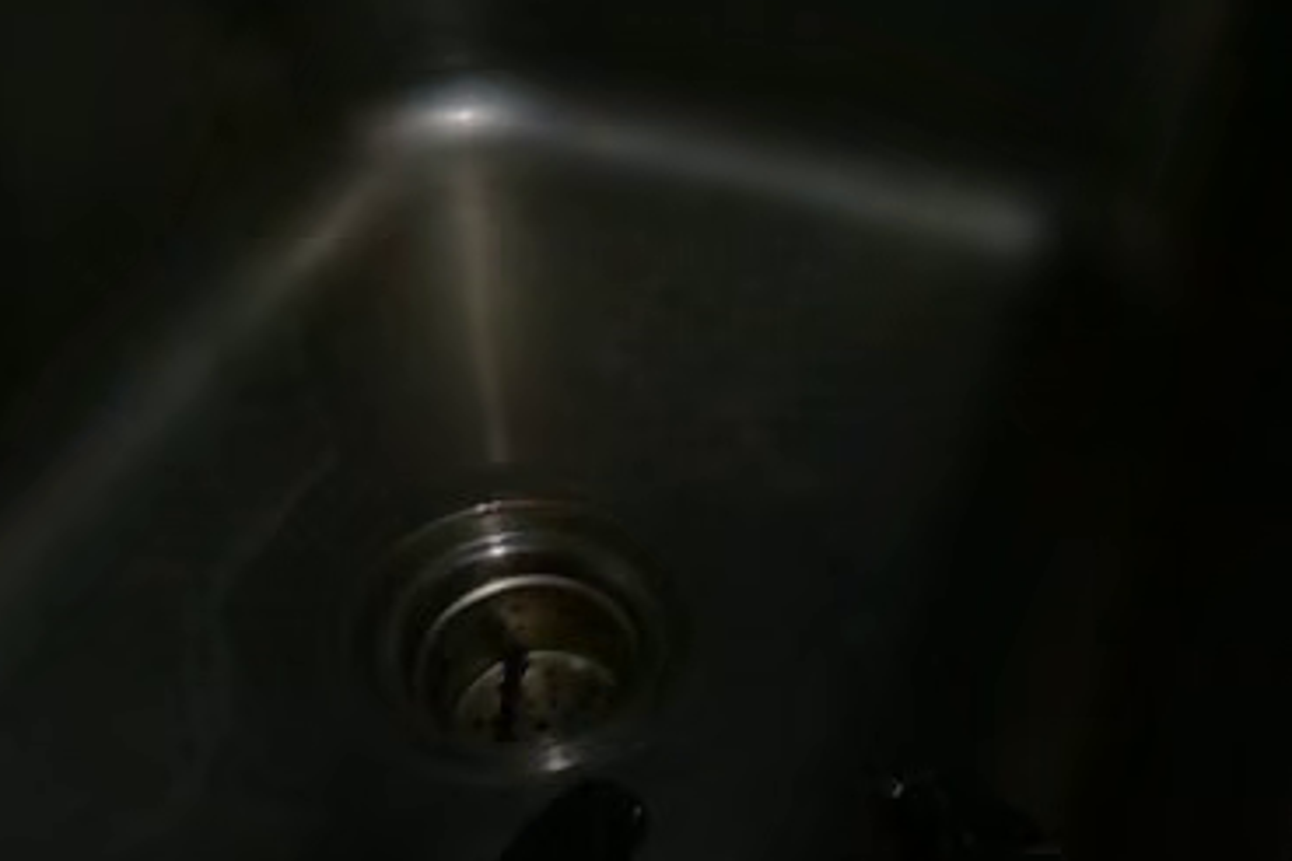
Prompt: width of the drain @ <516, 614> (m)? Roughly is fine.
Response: Probably around 0.09m.

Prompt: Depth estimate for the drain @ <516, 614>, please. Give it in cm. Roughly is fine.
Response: Maybe 43cm.

